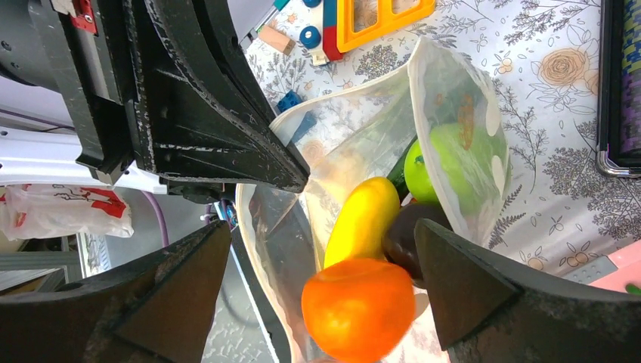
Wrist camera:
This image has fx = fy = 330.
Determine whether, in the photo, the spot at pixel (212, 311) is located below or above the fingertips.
Below.
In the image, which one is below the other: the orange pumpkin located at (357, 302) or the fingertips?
The orange pumpkin located at (357, 302).
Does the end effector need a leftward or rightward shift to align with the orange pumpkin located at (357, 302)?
Right.
